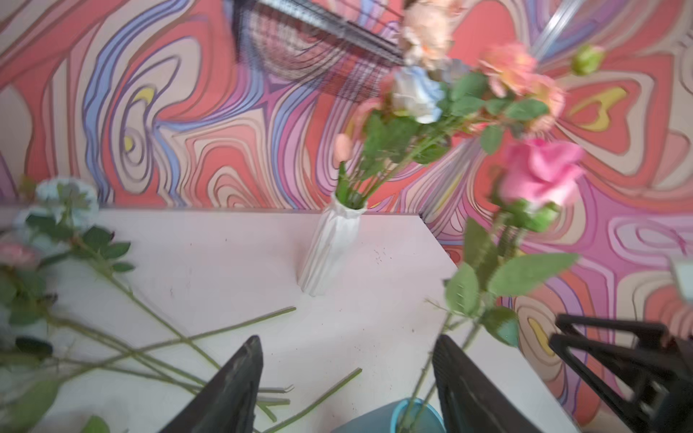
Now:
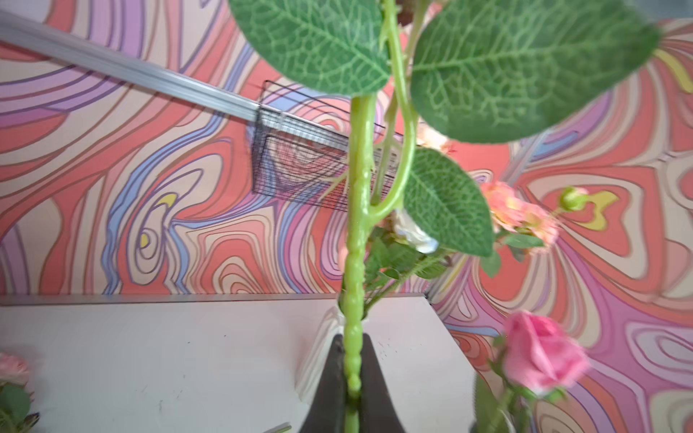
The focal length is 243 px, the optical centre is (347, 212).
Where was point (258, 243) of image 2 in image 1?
[250, 151]
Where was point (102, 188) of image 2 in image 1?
[67, 75]
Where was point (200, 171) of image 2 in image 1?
[177, 59]
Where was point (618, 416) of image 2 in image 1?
[587, 298]
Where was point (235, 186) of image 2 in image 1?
[219, 81]
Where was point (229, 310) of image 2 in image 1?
[227, 219]
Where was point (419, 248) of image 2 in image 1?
[419, 119]
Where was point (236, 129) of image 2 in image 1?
[211, 3]
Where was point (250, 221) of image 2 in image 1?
[239, 125]
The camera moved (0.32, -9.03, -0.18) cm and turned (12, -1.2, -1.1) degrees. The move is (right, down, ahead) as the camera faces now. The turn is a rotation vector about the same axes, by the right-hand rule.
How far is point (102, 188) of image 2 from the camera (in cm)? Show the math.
In image 1: (67, 75)
Lens distortion: small, but non-square pixels can throw off triangulation
Estimated depth ~ 44.4 cm
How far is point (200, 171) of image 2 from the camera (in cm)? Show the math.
In image 1: (177, 59)
Lens distortion: small, but non-square pixels can throw off triangulation
Estimated depth ~ 49.2 cm
